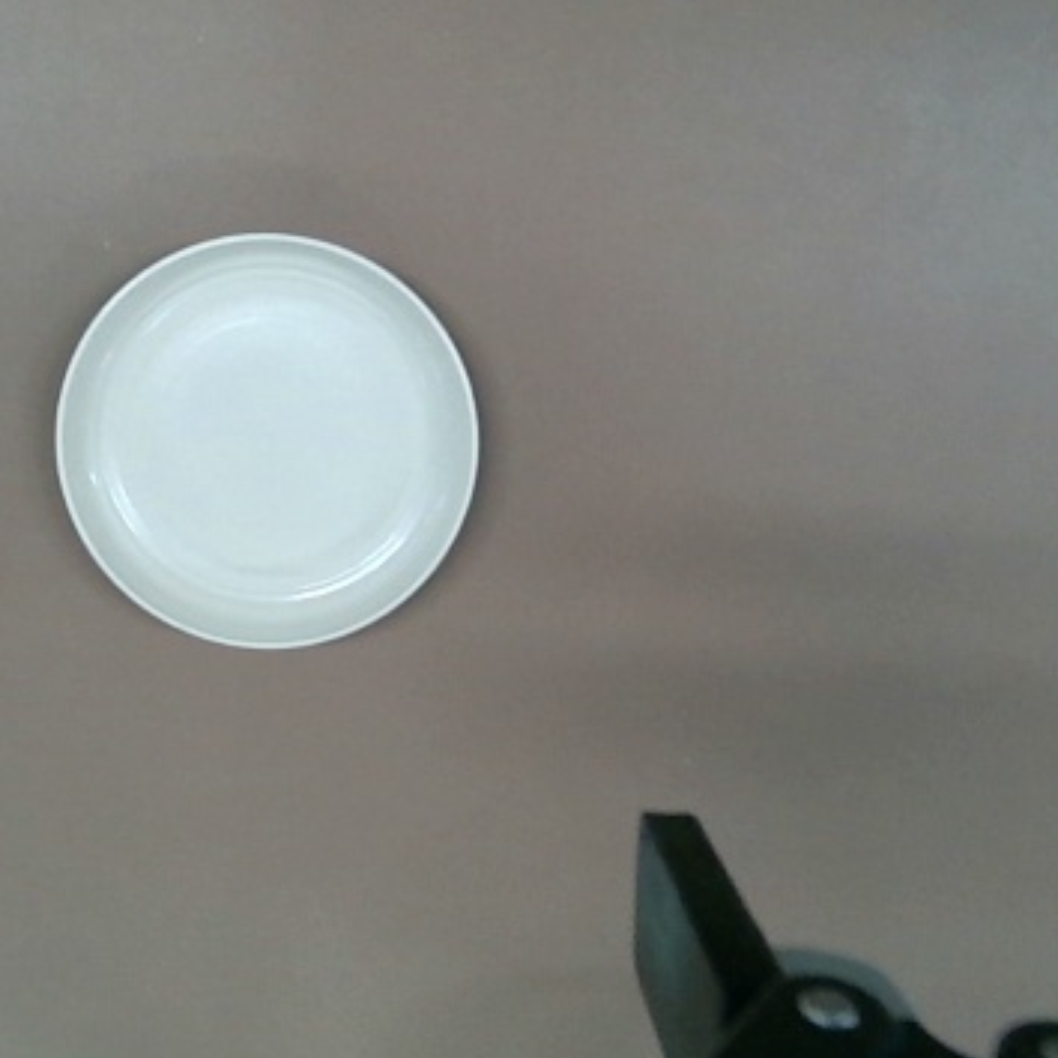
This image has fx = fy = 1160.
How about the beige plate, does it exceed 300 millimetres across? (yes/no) no
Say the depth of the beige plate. 564 millimetres
